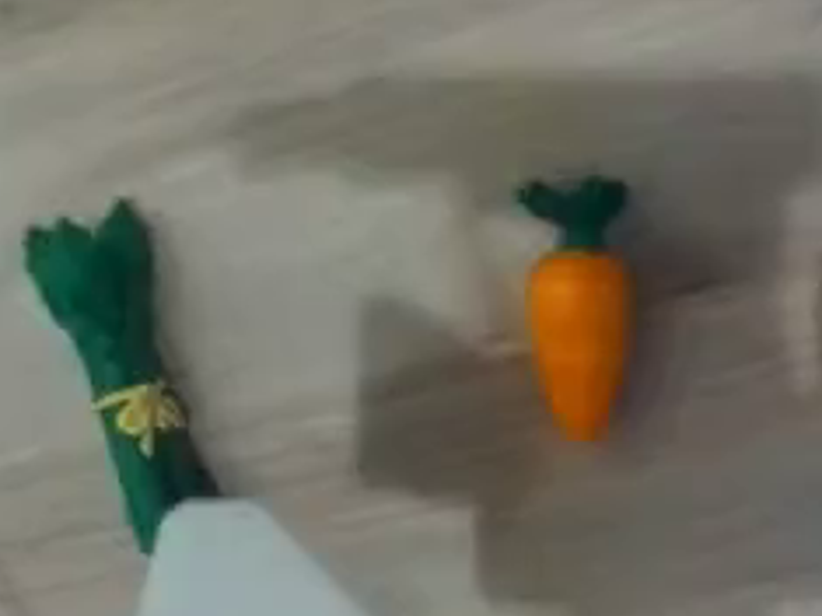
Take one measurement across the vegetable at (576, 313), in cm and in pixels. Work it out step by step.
Physical size ≈ 7.6 cm
Edges: (571, 180), (581, 439)
Size in the image = √((581 − 571)² + (439 − 180)²) = 259 px
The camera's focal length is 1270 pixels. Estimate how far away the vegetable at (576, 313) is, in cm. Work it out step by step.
Distance from the camera = focal length × physical size ÷ size in the image = 1270 × 7.6 ÷ 259 = 37.3 cm
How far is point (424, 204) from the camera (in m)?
0.39
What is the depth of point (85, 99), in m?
0.39
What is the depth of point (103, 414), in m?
0.37
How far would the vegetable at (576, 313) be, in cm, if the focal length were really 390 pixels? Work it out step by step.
Distance from the camera = focal length × physical size ÷ size in the image = 390 × 7.6 ÷ 259 = 11.4 cm
